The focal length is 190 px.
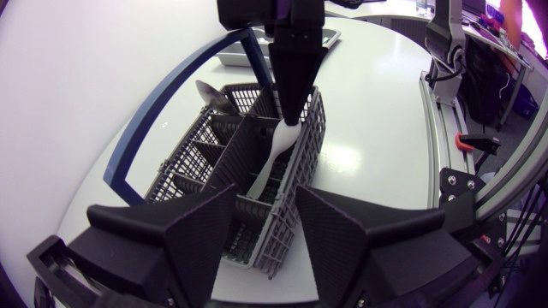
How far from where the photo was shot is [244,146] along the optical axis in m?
0.241

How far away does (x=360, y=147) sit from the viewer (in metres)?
0.296

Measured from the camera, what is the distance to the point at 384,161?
0.267 meters

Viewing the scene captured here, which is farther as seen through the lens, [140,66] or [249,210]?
[140,66]

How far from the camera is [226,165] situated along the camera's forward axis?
0.213 meters

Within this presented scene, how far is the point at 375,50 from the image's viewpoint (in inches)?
19.29

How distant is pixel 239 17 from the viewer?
0.500ft

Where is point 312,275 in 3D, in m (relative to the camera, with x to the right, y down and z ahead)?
(0.057, 0.169, 0.193)

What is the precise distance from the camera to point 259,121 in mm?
244

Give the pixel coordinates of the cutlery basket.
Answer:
[299, 185]

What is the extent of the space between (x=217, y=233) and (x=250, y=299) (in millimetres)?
196

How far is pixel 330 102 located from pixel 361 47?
0.305m

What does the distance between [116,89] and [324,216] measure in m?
0.780

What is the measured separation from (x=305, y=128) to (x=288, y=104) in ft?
0.151

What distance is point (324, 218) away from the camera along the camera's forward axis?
0.222 feet

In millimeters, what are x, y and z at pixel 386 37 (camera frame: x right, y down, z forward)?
(443, -377, 539)

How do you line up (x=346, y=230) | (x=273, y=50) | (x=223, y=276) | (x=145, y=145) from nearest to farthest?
1. (x=346, y=230)
2. (x=273, y=50)
3. (x=223, y=276)
4. (x=145, y=145)

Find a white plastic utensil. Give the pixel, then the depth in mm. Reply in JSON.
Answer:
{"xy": [285, 134], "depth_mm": 201}

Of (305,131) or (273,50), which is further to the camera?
(305,131)
